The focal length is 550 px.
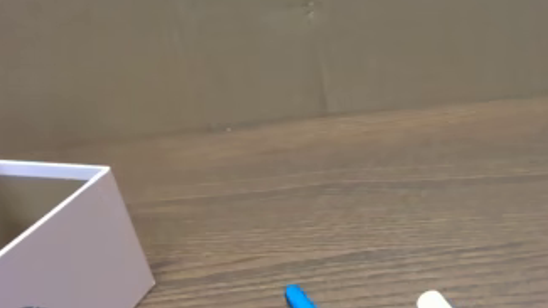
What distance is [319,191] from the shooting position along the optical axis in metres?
0.499

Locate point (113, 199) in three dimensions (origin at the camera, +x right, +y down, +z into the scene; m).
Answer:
(-0.112, 0.032, 0.394)

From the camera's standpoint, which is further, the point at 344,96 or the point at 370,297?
the point at 344,96

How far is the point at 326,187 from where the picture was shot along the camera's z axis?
1.650 feet

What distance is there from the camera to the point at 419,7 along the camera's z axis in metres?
0.562

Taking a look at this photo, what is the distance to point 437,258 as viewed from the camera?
1.257ft

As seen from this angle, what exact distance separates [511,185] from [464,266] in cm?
11.0

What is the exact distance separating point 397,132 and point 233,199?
188mm

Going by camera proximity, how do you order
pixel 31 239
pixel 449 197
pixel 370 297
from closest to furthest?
pixel 31 239
pixel 370 297
pixel 449 197

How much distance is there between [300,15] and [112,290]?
0.349 m

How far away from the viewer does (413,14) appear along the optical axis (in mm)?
567

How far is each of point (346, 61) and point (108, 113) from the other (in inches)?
12.00

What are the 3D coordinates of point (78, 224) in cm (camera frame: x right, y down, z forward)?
(-12.1, 4.4, 34.9)

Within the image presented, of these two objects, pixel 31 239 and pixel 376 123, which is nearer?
pixel 31 239

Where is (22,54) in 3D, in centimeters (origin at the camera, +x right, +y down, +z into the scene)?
(-30.2, -12.1, 67.6)

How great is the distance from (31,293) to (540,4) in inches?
20.41

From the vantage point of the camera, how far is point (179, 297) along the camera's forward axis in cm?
40.6

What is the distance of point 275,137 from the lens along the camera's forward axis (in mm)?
619

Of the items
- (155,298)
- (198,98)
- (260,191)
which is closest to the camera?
(155,298)

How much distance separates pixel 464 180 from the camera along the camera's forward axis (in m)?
0.464

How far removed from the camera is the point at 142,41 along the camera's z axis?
0.638m

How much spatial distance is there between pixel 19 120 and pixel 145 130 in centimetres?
17.1
